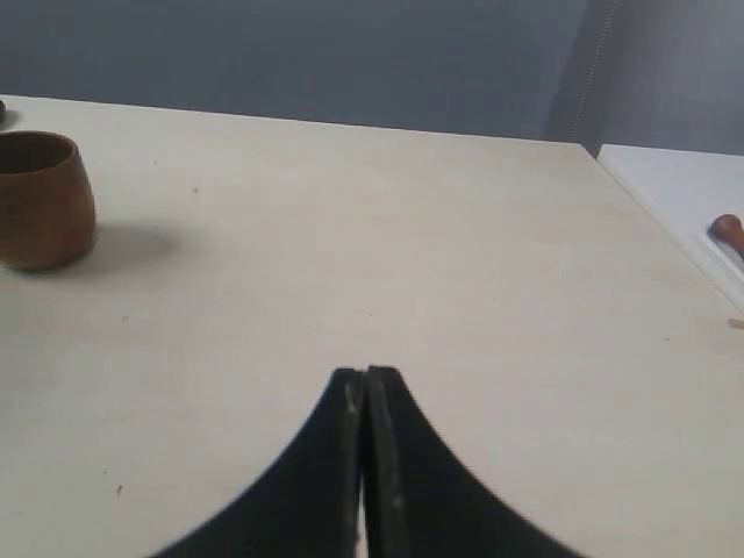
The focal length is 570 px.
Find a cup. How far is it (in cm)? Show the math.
Pixel: (48, 209)
Endpoints: (47, 133), (47, 267)
Size in pixels = 267 − 133 = 134 px
Actual size ≈ 9.3 cm
Distance from the camera = focal length × actual size ÷ size in pixels = 570 × 9.3 ÷ 134 = 39.6 cm
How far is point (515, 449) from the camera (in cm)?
32.2
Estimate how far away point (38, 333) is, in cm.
35.0
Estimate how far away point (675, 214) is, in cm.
57.2
